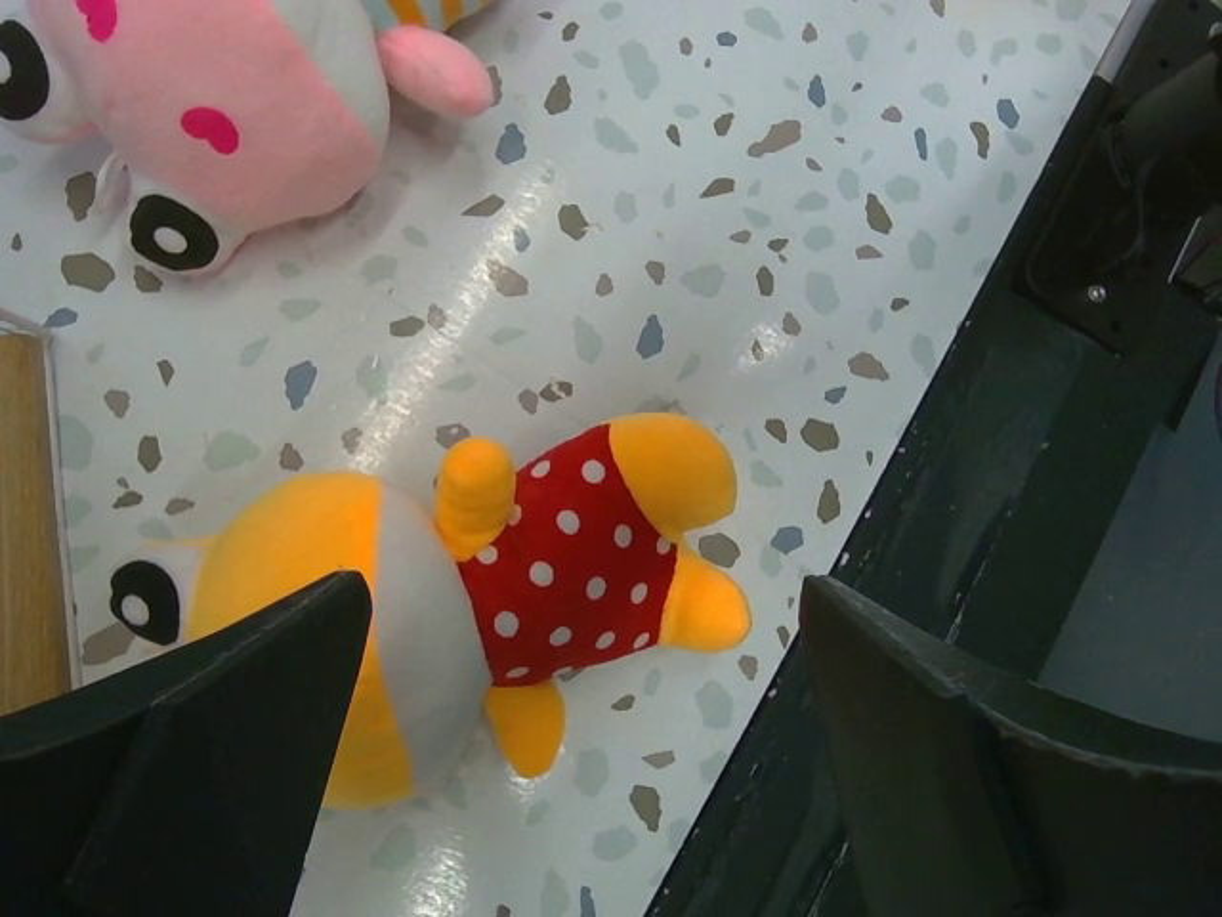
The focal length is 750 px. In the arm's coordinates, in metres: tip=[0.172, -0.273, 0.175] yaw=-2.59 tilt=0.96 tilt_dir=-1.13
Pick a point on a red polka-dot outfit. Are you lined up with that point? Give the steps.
Red polka-dot outfit: at (569, 587)
Where the gripper would land if lowered straight down: (546, 571)
Offset right in the image ≈ 0.009 m
Offset up in the image ≈ -0.005 m
Image right, in the arm's axes = (cos(yaw), sin(yaw)) = (cos(-2.59), sin(-2.59)) = (-0.852, -0.524)
Image up, in the arm's axes = (-sin(yaw), cos(yaw)) = (0.524, -0.852)
Move = offset right · image right + offset up · image up = 0.009 · (-0.852, -0.524) + (-0.005) · (0.524, -0.852) = (-0.010, 0.000) m
New position = tip + move = (0.172, -0.273) + (-0.010, 0.000) = (0.162, -0.273) m
Length of the move = √((-0.010)² + 0.000²) = 0.010 m
Lined up (within 0.02 m)? 0.010 < 0.02, so yes
